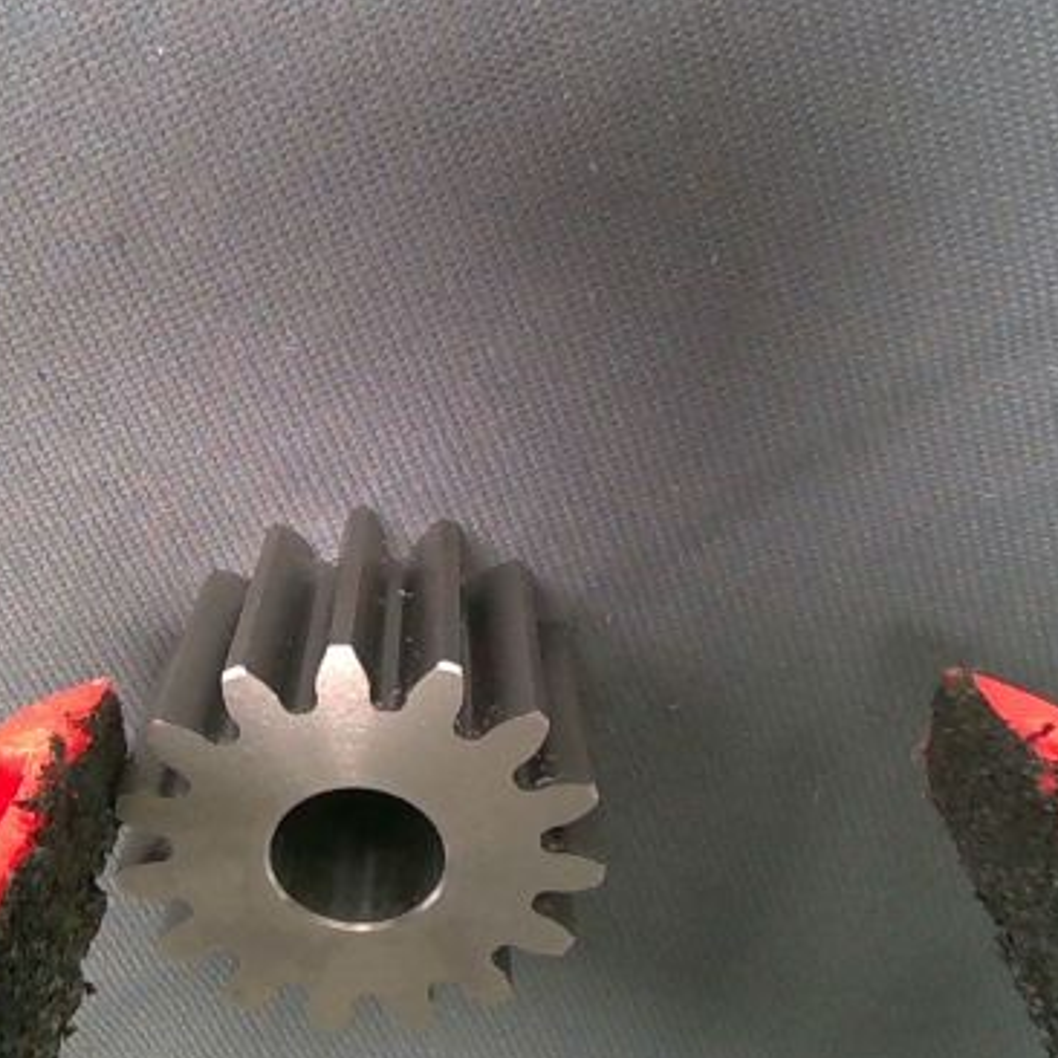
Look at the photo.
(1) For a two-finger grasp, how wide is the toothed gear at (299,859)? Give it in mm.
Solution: The toothed gear at (299,859): about 37 mm.
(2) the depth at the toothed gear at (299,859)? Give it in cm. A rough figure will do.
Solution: About 10 cm.
